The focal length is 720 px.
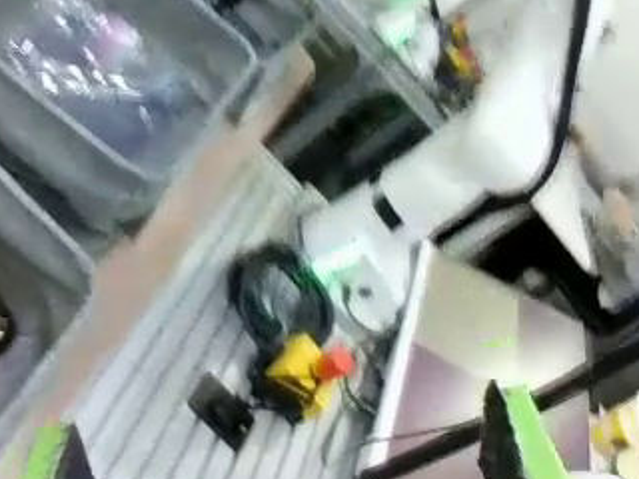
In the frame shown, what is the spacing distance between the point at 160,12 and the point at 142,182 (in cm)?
29.5

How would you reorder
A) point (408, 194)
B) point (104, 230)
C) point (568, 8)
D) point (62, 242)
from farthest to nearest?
point (408, 194), point (568, 8), point (104, 230), point (62, 242)

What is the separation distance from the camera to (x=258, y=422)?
81.9cm

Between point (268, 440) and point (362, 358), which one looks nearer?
point (268, 440)

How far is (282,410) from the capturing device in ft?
2.702

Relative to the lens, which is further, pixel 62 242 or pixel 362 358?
pixel 362 358

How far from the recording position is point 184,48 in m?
0.745

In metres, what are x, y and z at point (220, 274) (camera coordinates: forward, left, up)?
(0.909, 0.124, -0.044)

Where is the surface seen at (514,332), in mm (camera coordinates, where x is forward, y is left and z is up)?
(1218, -338, -160)

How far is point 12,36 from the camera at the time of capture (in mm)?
611

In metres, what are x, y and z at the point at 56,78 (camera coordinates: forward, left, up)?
(0.620, 0.238, 0.147)

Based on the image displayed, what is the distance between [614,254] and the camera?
2.363m

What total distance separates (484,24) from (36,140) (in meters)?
2.399

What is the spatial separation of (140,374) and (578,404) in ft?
2.518

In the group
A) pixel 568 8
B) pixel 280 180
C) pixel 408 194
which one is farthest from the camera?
pixel 280 180

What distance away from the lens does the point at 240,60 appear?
2.396 ft

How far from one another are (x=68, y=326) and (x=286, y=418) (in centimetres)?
42.2

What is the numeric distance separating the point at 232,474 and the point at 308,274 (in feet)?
1.073

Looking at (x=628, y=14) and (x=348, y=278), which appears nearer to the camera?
(x=348, y=278)

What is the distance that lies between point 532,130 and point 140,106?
0.462 meters

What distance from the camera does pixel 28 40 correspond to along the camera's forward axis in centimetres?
62.9

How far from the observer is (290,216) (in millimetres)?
1103

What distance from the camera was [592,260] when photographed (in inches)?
89.39
